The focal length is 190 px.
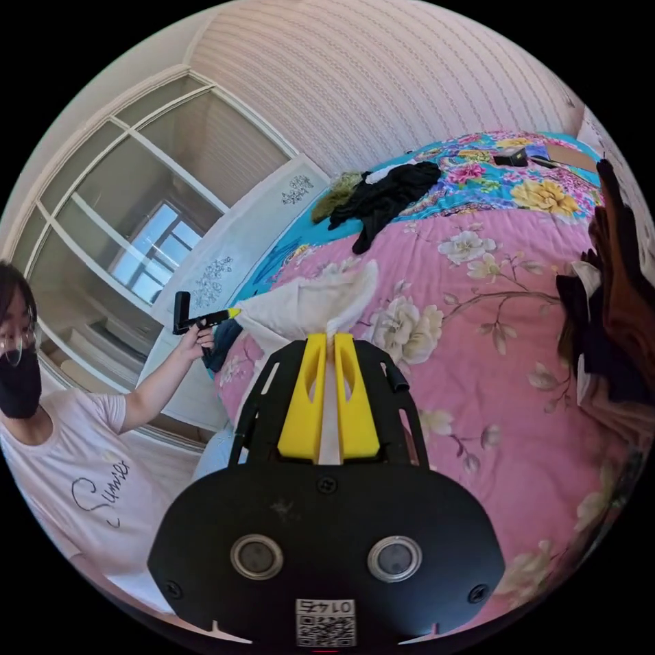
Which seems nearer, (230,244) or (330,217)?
(330,217)

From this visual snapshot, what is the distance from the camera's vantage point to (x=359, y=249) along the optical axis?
1.946ft

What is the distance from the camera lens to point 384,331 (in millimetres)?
386

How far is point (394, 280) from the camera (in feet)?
1.41

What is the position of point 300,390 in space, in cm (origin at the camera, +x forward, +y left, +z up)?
(7.9, 1.2, -2.7)

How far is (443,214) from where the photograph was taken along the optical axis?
457mm

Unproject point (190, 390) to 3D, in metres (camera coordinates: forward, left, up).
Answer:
(1.310, 1.139, -0.514)

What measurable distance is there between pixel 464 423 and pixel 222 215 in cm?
175.9

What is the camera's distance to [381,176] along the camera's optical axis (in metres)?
0.85

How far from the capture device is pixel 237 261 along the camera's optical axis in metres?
1.27

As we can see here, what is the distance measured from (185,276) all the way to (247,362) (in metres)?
0.94

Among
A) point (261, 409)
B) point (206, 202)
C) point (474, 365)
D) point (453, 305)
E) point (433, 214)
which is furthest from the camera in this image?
point (206, 202)

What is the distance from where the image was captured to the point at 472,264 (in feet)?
1.01

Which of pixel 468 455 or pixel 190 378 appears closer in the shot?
pixel 468 455

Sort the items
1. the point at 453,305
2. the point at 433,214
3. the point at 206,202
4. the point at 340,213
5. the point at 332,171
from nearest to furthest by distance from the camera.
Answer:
the point at 453,305, the point at 433,214, the point at 340,213, the point at 206,202, the point at 332,171

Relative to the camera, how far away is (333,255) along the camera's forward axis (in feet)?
2.29

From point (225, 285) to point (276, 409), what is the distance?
1.41 metres

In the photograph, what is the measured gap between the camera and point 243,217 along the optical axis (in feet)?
4.09

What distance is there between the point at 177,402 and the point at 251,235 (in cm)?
146.1

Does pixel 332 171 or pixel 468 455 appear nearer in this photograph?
pixel 468 455

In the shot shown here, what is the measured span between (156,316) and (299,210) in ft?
4.55

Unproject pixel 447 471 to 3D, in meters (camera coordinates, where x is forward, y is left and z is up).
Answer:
(0.175, -0.154, -0.181)

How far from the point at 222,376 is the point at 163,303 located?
812 mm
